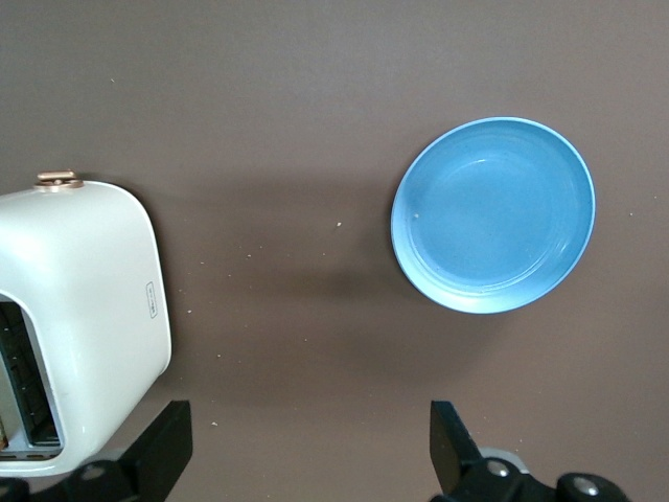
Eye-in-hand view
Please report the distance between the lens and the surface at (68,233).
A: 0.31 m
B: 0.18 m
A
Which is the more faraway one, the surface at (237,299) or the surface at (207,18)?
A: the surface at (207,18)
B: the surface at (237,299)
B
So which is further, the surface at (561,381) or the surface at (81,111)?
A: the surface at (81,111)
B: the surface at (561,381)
B
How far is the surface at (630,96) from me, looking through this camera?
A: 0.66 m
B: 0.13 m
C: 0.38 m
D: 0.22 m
C
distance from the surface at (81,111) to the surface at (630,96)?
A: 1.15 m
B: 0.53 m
B
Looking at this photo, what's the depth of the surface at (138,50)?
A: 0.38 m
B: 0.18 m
A
